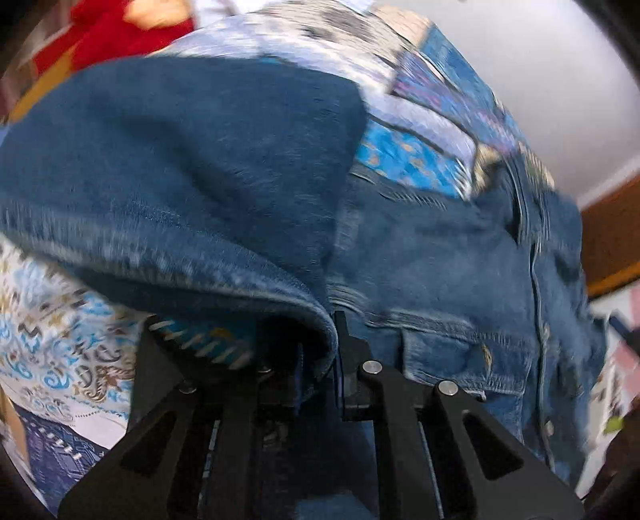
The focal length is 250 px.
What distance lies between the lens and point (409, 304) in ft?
0.47

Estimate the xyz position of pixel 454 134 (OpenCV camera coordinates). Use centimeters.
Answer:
(15.7, -14.4, 23.2)

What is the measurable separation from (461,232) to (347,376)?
0.604 feet

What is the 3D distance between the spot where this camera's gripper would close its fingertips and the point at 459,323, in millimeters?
97

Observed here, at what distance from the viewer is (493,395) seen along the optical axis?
125 mm

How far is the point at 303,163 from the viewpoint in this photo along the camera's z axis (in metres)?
0.11

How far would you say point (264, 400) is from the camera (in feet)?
0.20

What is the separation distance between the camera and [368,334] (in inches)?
4.99

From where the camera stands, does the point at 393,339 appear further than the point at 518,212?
No

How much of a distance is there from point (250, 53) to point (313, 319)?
20.2cm

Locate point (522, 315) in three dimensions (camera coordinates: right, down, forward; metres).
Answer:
(0.190, 0.055, 0.168)

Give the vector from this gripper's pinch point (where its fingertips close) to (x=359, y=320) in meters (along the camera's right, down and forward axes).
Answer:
(0.021, -0.001, -0.002)

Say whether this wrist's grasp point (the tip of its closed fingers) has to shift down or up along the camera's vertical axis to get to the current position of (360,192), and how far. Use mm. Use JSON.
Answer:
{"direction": "up", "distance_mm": 84}

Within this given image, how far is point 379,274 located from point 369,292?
0.02 m

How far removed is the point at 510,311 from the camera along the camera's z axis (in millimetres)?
167

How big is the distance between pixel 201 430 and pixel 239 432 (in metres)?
0.01

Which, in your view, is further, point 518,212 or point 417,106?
point 417,106

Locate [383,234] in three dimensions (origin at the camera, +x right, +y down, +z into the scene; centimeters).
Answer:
(4.5, -1.6, 17.3)

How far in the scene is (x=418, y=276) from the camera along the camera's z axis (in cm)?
15.7

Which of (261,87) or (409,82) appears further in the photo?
(409,82)

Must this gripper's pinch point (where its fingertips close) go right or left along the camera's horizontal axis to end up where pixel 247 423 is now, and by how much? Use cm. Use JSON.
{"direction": "left", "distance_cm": 1.9}

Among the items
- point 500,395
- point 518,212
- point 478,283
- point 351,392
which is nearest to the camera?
point 351,392

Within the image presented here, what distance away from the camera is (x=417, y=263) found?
165 millimetres

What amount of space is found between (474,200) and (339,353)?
0.757 feet

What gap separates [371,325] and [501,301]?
13.6 centimetres

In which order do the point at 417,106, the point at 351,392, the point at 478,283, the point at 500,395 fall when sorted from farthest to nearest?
the point at 417,106, the point at 478,283, the point at 500,395, the point at 351,392

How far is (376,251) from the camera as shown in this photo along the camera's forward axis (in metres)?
0.16
